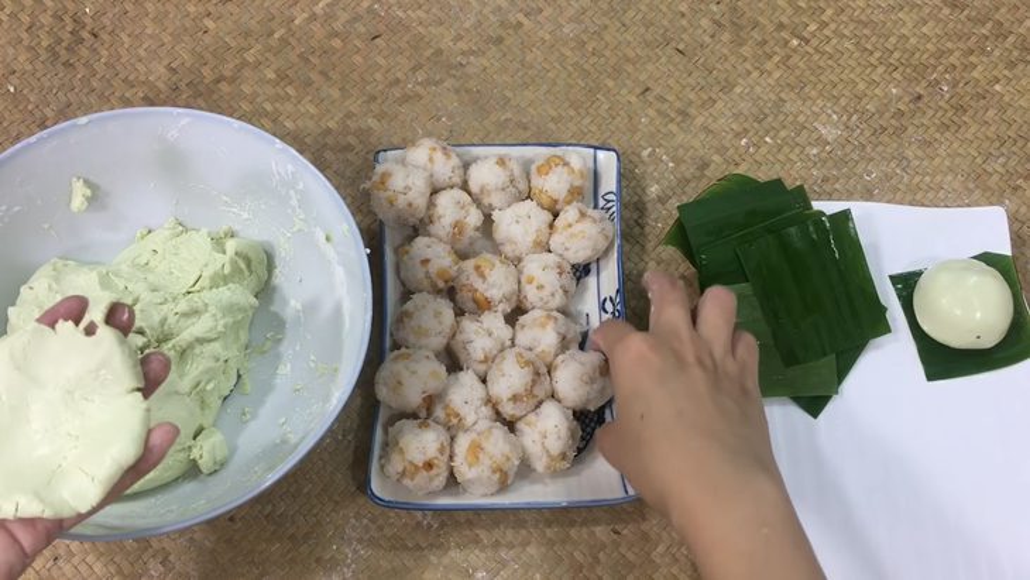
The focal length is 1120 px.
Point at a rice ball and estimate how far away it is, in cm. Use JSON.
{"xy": [517, 383], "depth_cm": 63.6}
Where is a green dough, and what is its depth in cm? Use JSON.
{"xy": [171, 319], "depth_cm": 58.6}
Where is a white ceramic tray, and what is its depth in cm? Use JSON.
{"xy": [583, 311], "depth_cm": 68.4}
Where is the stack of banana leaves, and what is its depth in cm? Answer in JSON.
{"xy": [785, 281], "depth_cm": 67.0}
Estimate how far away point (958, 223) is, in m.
0.72
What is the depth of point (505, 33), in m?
0.76
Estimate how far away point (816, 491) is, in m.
0.66
